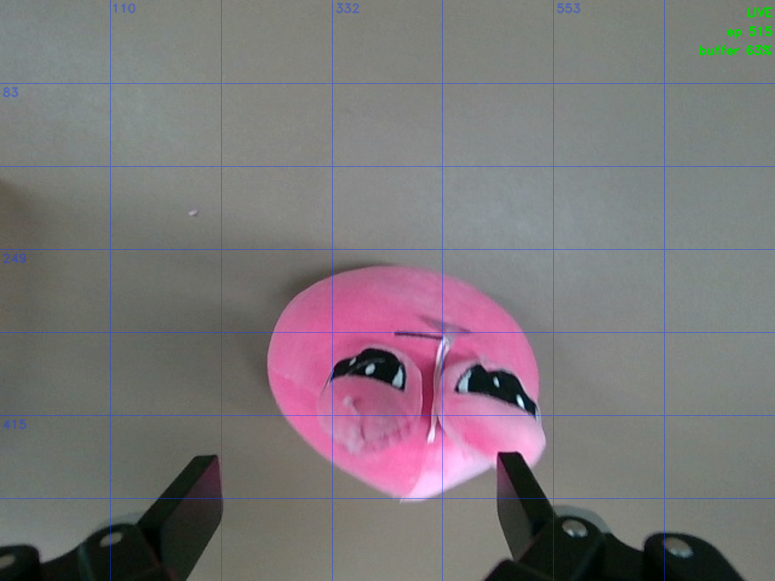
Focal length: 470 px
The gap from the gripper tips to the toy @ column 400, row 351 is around 91mm.
